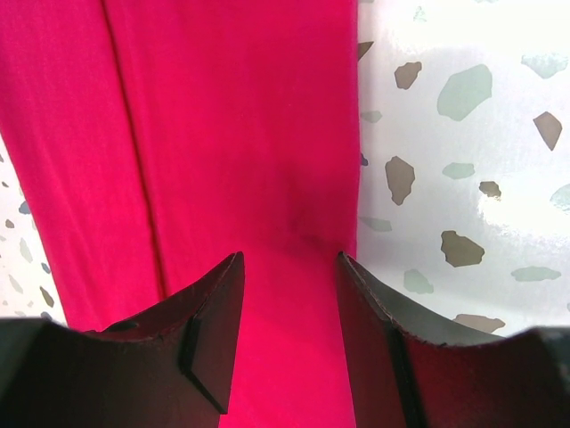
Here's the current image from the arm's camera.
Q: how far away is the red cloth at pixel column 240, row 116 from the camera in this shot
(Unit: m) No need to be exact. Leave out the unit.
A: 0.15
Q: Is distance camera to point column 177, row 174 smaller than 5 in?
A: no
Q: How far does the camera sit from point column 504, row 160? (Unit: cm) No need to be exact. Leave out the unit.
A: 13
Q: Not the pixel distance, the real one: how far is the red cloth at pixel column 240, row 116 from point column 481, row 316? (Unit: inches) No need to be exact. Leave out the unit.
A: 6
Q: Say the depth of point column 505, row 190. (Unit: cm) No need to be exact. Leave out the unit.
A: 14
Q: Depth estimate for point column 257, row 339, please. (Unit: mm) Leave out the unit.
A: 207
